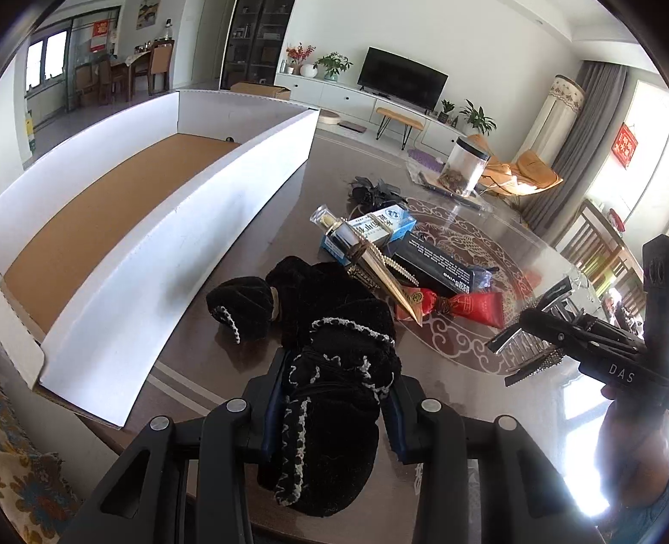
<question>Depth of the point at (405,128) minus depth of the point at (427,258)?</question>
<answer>2.14 m</answer>
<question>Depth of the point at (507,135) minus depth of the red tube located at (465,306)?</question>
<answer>1.95 m</answer>
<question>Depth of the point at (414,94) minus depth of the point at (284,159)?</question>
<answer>1.98 m</answer>
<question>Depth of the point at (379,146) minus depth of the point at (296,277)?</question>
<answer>2.04 m</answer>
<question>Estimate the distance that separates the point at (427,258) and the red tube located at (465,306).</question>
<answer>0.07 m</answer>
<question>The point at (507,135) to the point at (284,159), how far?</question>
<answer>3.07 m</answer>
